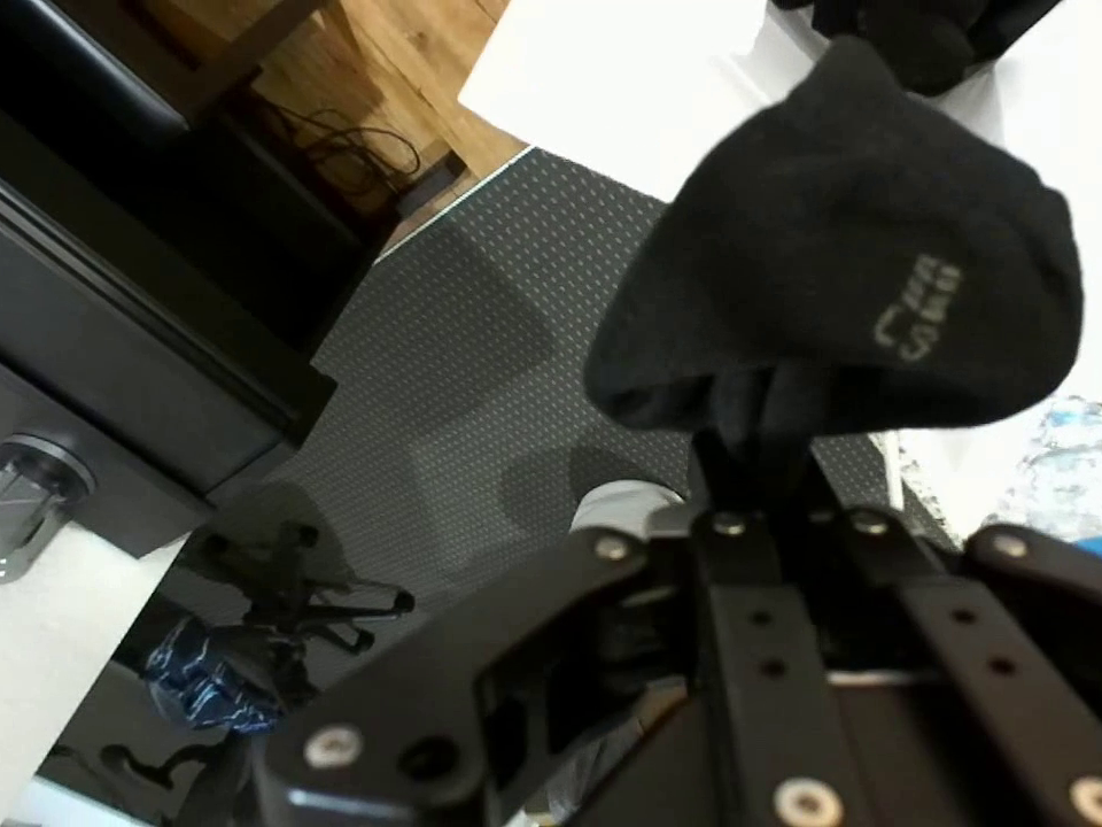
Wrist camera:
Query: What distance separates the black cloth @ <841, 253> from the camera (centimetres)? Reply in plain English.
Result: The z-distance from the camera to the black cloth @ <841, 253> is 12.5 centimetres.
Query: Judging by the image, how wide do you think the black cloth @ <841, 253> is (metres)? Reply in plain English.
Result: Measured across, the black cloth @ <841, 253> comes to 0.060 metres.
